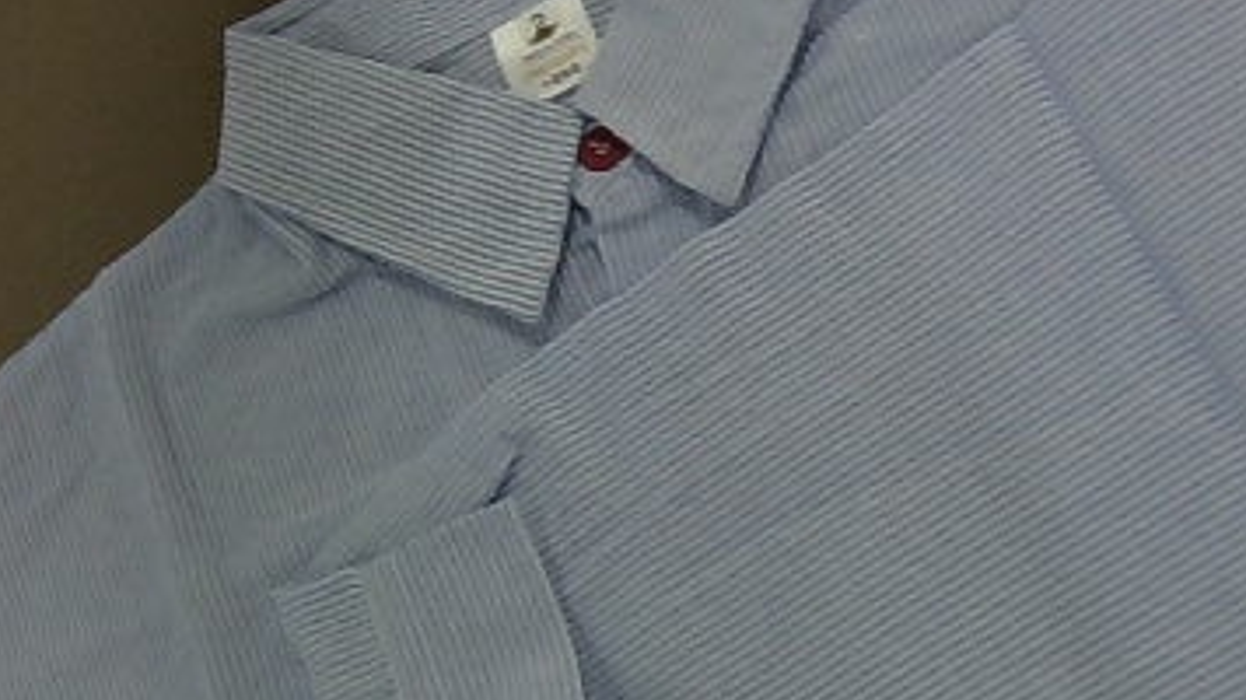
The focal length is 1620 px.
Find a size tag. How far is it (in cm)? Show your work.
Position in the image: (547, 47)
Opposite edges: (502, 71), (589, 27)
Span in pixels = √((589 − 502)² + (71 − 27)²) = 97 px
Physical span ≈ 2.5 cm
Depth = focal length × physical span ÷ span in pixels = 1620 × 2.5 ÷ 97 = 41.8 cm
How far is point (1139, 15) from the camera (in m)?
0.36
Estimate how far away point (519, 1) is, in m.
0.41
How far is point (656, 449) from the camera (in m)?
0.38
